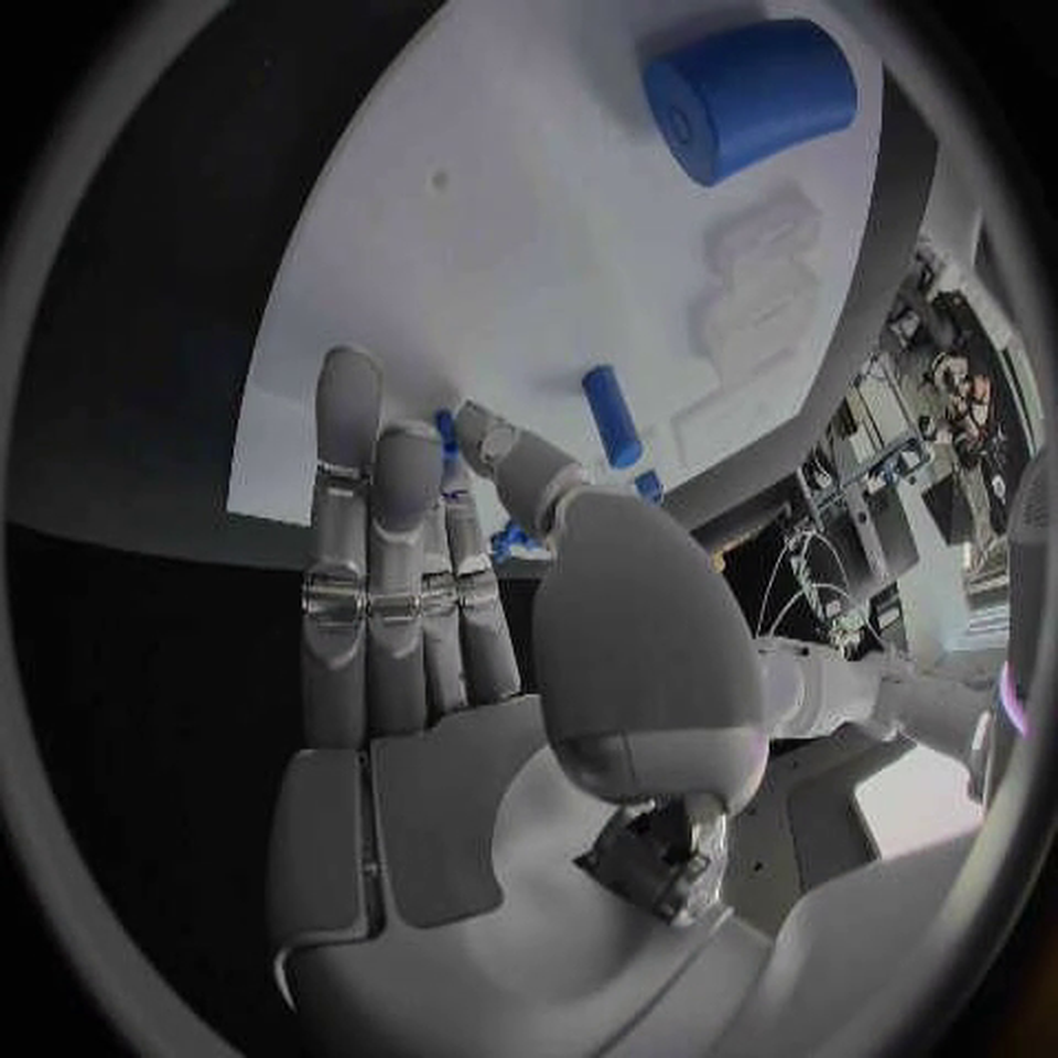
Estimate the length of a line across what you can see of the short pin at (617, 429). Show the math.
Actual size ≈ 4.3 cm
Edges: (594, 366), (630, 466)
Size in the image = √((630 - 594)² + (466 - 366)²) = 106 px
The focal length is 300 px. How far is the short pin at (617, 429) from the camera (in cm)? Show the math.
Depth = focal length × actual size / size in the image = 300 × 4.3 / 106 = 12.2 cm
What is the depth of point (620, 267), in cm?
10.2
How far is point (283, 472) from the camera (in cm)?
13.7
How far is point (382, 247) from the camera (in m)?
0.07
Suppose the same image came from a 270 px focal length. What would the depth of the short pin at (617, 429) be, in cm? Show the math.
Depth = focal length × actual size / size in the image = 270 × 4.3 / 106 = 11.0 cm
